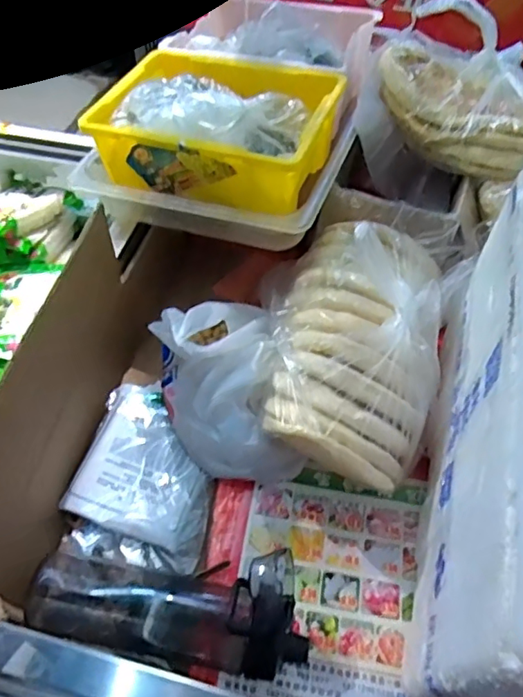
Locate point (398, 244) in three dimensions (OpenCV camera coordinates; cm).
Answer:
(16.0, -12.2, 64.0)

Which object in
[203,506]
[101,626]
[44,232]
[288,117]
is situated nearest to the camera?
[101,626]

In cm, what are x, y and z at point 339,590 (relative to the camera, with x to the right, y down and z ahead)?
(8.2, 25.4, 57.4)

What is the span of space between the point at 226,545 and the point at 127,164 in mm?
472

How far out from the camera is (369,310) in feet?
1.95

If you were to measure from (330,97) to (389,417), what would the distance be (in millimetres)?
398

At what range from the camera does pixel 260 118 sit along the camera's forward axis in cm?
67.9

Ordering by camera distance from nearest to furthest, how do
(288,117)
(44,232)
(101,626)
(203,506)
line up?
(101,626), (203,506), (288,117), (44,232)

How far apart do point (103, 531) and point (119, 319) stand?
0.844ft

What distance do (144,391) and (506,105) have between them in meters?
0.60

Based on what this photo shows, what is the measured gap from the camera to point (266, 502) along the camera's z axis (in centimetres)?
62.5

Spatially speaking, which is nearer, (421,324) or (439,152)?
(421,324)

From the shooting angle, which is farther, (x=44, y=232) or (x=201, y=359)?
(x=44, y=232)

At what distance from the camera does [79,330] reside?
1.979 feet

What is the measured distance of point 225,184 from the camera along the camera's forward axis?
25.89 inches

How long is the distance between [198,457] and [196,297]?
28.7 cm

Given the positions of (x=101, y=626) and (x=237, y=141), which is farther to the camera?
(x=237, y=141)

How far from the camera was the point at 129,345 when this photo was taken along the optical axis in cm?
73.4

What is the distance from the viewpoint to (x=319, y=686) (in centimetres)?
52.3

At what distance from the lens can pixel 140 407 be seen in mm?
673

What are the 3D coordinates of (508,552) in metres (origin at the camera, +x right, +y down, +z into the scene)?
(0.144, 0.119, 0.320)

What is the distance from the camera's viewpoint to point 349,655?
540mm

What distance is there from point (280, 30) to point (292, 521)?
669mm
